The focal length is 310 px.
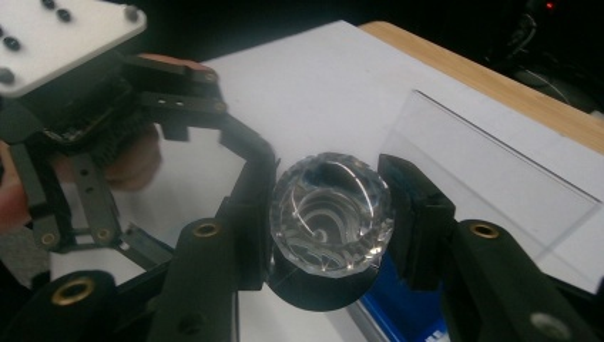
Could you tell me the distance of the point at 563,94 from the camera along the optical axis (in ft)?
5.10

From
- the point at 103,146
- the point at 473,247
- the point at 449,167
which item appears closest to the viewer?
the point at 473,247

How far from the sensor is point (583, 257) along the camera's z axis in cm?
24.0

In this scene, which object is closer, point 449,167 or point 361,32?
point 449,167

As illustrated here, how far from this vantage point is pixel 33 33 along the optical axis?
11.5 centimetres

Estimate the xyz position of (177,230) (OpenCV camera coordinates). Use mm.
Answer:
(-108, 51, 269)

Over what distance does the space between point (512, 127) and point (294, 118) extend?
25.1cm

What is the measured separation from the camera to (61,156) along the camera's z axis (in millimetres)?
152

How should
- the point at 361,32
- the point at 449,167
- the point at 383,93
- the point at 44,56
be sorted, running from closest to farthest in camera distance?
1. the point at 44,56
2. the point at 449,167
3. the point at 383,93
4. the point at 361,32

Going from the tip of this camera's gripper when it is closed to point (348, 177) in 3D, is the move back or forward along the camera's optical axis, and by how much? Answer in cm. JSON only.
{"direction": "back", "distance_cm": 1.9}

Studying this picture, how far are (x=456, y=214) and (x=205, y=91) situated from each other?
22.9cm

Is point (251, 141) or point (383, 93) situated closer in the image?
point (251, 141)

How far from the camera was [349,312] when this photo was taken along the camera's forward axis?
0.22 metres

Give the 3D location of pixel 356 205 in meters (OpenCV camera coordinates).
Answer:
(0.016, 0.010, 0.090)

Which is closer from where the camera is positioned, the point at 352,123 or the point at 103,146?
the point at 103,146

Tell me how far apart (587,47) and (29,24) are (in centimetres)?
207.3

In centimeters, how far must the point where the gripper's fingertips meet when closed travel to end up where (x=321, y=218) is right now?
2.3

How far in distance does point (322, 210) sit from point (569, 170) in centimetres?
33.5

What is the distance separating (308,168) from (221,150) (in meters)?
0.26

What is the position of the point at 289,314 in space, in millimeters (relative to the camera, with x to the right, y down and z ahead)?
(-8, 101, 218)

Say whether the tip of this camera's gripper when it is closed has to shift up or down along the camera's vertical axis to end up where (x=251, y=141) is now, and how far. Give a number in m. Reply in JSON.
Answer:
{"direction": "up", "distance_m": 0.026}

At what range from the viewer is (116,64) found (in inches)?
6.18

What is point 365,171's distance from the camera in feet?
0.30

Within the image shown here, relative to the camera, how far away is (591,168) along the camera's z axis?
11.94 inches

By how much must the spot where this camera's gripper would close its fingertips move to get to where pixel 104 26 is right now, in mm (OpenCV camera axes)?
(-88, -67, 11)

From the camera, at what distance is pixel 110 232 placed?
0.13m
